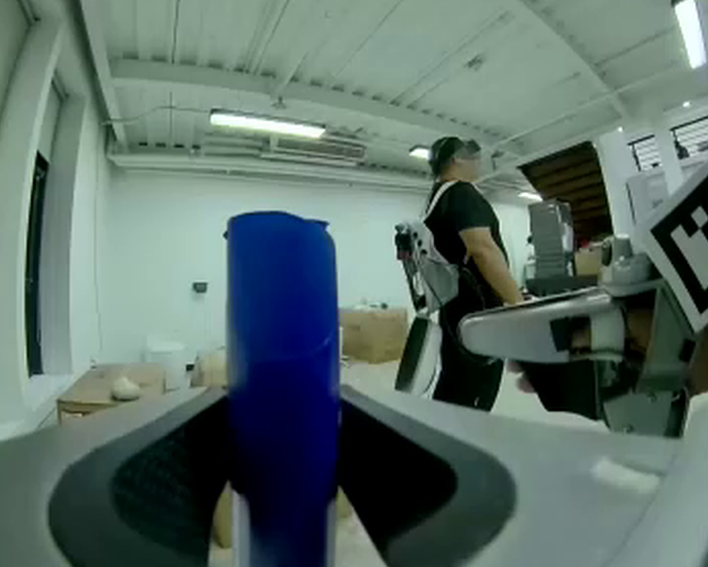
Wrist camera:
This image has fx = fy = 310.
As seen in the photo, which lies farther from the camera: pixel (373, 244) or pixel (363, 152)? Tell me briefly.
Pixel (373, 244).
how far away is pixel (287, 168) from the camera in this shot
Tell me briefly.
Somewhere near 11.0 feet.
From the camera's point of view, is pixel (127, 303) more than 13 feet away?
no
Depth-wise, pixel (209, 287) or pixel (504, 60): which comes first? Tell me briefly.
Looks like pixel (504, 60).
